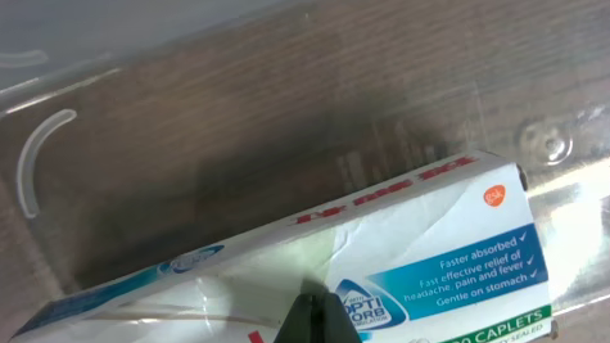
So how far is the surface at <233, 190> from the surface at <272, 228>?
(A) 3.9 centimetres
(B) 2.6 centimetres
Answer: B
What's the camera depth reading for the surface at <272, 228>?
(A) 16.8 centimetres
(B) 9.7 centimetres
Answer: B
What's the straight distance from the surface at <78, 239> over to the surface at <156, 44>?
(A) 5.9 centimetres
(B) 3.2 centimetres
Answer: A
